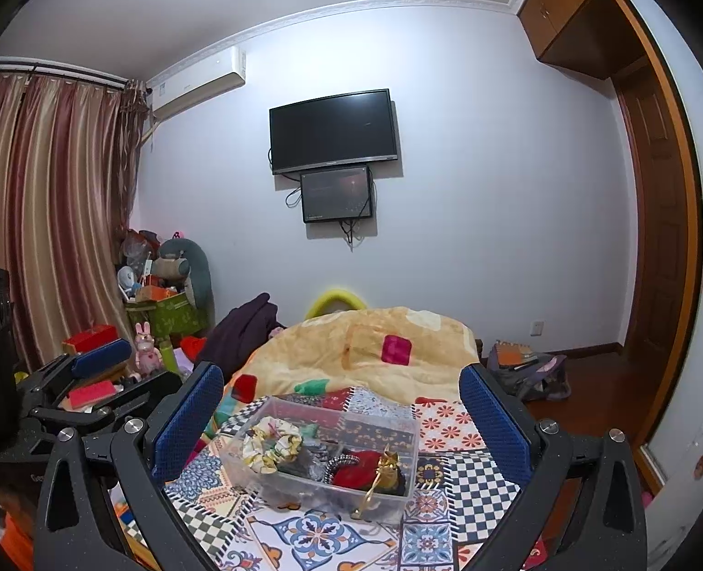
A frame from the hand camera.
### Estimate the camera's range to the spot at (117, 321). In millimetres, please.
1394 millimetres

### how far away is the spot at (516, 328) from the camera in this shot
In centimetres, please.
155.1 centimetres

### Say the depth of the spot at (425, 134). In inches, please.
54.9 inches

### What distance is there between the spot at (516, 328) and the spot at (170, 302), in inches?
85.3 inches

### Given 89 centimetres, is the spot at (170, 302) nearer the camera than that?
no

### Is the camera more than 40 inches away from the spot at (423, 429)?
no

